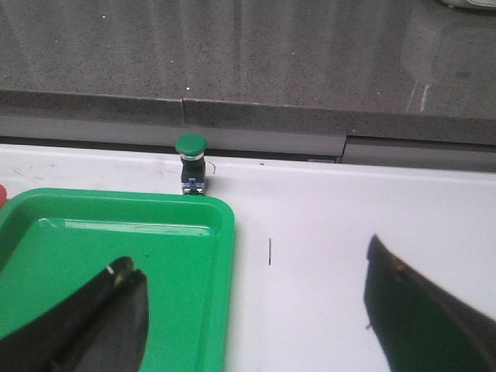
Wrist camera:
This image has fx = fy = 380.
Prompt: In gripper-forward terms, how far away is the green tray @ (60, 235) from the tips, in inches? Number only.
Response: 11

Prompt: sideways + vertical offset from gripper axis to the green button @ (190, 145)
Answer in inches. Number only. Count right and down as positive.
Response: -3, 2

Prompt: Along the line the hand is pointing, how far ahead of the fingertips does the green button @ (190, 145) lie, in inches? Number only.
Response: 13

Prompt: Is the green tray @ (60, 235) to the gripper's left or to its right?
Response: left

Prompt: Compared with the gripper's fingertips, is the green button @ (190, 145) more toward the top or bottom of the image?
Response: top

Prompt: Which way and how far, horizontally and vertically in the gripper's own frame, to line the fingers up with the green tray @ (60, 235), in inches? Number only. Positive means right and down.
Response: -9, 6

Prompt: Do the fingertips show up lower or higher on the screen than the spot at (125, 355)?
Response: higher

